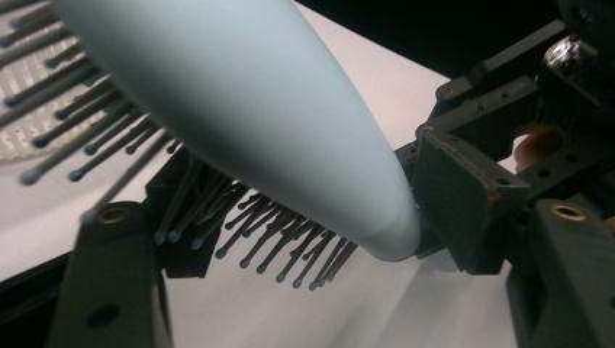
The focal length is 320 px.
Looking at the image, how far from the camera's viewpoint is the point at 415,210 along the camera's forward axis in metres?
0.121

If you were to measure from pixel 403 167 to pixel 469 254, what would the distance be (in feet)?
0.159

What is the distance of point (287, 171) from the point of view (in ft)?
0.259

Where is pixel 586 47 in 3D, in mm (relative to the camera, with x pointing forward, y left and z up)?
(115, -103, 47)

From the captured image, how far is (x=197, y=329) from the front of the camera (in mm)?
156

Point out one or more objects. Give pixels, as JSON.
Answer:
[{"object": "black bristles", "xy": [290, 245]}]

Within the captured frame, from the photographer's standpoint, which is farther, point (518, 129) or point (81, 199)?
point (81, 199)

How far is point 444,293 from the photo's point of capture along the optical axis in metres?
0.209

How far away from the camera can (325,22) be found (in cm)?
51.8

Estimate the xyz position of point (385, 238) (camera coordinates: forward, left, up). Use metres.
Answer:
(0.113, -0.028, -0.023)

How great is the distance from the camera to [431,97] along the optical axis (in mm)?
436

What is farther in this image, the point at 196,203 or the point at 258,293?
the point at 258,293

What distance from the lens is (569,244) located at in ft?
0.216

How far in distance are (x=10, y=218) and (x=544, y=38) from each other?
27.6cm

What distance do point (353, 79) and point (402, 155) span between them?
298 millimetres

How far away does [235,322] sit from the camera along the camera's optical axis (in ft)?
0.534

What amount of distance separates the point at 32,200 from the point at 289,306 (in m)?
0.161

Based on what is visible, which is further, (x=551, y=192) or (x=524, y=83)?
(x=524, y=83)
